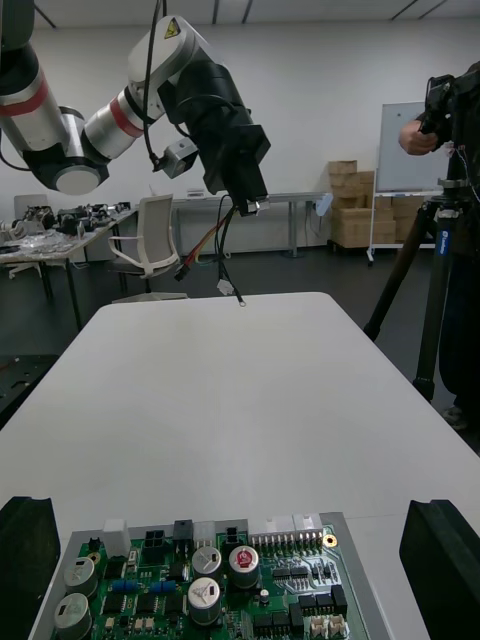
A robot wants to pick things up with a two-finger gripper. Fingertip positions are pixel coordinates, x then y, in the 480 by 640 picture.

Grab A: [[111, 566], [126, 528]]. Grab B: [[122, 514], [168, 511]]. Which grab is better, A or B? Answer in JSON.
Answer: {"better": "A", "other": "misses"}

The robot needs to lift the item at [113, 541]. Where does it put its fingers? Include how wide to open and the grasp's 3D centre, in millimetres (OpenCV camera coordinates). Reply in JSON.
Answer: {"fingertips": [[94, 546], [143, 543]], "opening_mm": 33, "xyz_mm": [-77, 148, 258]}

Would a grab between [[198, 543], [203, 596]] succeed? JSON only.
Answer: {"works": false, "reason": "too_narrow"}

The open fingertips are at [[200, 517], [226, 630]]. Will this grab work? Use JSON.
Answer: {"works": true}

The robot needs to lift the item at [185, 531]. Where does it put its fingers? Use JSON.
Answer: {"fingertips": [[170, 518], [271, 596]]}

